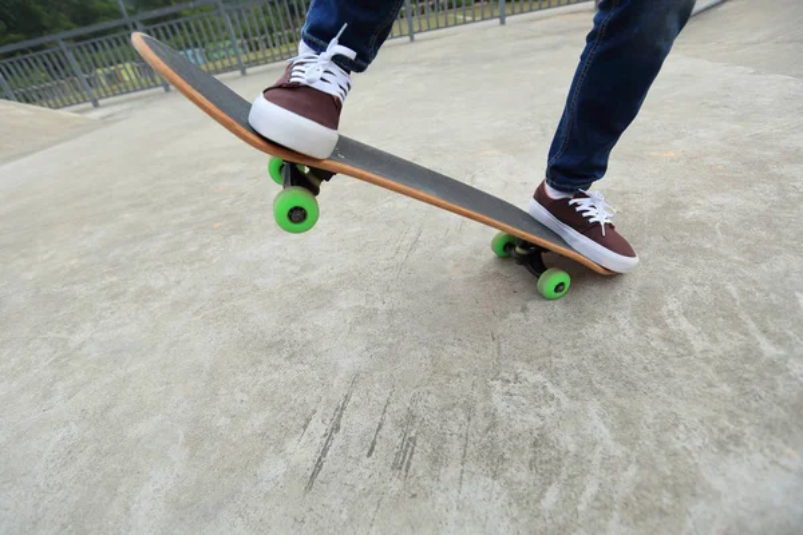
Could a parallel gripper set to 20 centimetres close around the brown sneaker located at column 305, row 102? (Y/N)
Y.
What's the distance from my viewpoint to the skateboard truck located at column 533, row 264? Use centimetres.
79.2 centimetres.
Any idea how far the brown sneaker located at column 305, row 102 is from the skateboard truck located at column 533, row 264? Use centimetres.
41.2 centimetres.
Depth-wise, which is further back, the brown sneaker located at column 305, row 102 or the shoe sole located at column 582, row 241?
The shoe sole.
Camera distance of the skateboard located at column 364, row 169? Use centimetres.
68.0 centimetres.
